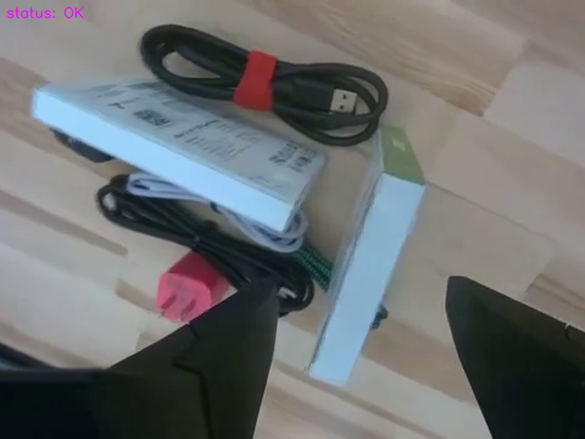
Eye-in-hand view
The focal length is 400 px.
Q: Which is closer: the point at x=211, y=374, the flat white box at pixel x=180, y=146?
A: point at x=211, y=374
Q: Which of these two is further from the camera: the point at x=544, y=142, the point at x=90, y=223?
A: point at x=90, y=223
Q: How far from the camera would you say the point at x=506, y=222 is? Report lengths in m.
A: 0.227
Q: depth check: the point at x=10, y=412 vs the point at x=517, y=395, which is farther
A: point at x=517, y=395
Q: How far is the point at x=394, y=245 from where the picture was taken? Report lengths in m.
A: 0.124
